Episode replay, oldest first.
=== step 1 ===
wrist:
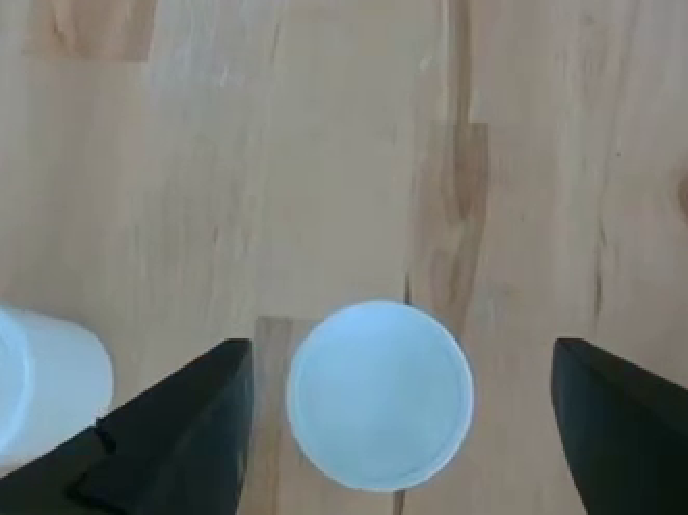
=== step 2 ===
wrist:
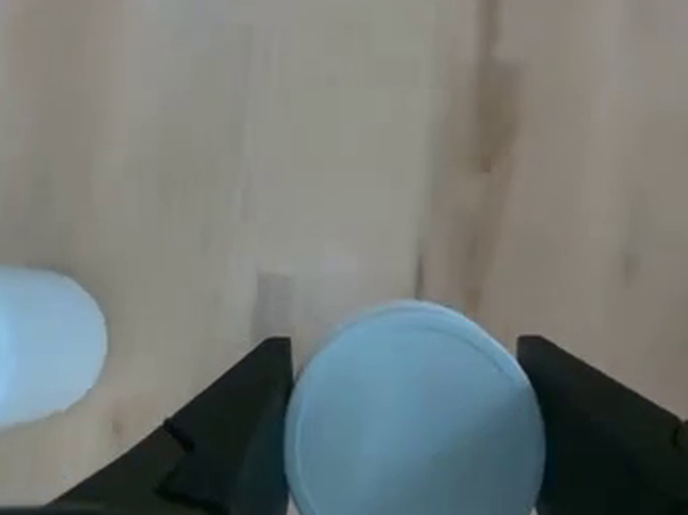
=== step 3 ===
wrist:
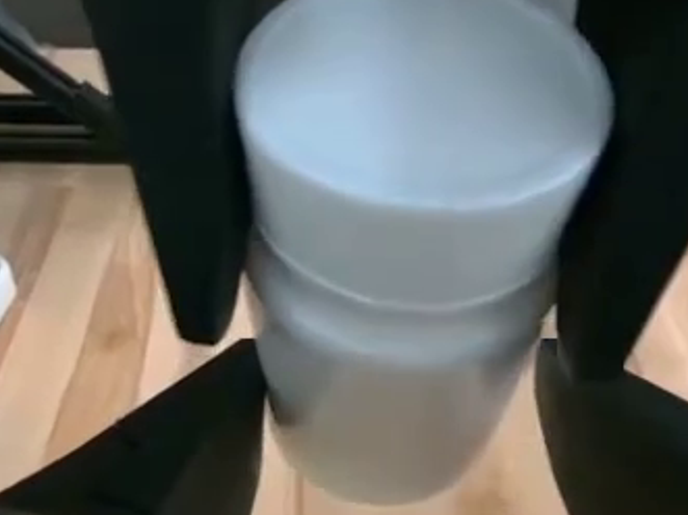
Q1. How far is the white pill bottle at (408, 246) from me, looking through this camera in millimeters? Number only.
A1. 58

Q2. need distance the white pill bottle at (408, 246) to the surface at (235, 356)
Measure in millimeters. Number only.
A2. 47

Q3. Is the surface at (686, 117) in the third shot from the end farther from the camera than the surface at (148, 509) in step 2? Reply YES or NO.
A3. YES

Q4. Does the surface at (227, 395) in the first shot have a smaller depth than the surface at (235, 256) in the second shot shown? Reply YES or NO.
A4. YES

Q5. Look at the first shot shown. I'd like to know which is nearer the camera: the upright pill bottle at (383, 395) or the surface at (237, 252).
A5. upright pill bottle at (383, 395)

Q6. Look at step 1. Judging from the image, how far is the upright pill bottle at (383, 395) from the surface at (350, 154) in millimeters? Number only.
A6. 102

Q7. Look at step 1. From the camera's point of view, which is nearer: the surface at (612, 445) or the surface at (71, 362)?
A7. surface at (612, 445)

